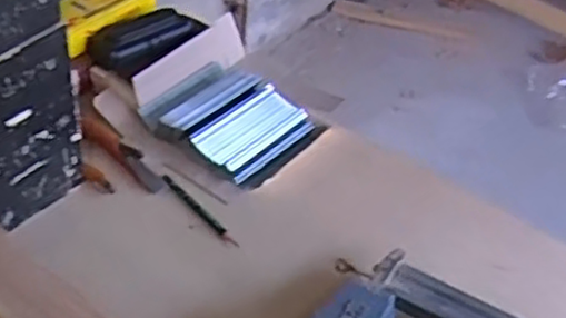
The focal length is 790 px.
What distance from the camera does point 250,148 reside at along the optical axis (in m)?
0.742

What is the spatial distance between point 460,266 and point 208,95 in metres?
0.289

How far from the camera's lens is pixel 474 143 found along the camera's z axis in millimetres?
1746

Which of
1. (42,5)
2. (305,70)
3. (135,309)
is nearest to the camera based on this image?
(42,5)

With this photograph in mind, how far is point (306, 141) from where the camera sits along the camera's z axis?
764 mm

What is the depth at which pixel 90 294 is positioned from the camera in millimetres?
643

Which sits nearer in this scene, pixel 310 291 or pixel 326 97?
pixel 310 291

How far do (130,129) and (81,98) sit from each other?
7.0cm

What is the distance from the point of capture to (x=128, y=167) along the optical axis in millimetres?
729

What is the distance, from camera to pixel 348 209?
2.364 ft

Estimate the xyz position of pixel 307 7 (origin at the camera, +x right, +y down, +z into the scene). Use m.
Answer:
(0.060, -0.375, 1.948)

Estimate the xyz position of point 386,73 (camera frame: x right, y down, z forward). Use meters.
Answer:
(0.239, -0.198, 1.853)

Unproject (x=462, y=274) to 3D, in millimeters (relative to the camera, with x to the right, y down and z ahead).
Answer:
(156, 100, 708)

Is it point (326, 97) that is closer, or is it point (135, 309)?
point (135, 309)

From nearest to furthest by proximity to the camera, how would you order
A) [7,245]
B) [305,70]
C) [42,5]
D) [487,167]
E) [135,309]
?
[7,245] → [42,5] → [135,309] → [487,167] → [305,70]

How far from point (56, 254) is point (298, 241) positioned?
0.681ft

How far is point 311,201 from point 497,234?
17.0 cm

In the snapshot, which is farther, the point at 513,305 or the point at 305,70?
the point at 305,70

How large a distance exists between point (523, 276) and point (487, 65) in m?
1.210

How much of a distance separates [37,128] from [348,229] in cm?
28.1

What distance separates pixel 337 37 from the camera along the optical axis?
1943 millimetres

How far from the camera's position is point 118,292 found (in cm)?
64.6

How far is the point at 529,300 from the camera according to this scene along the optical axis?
68.6 cm
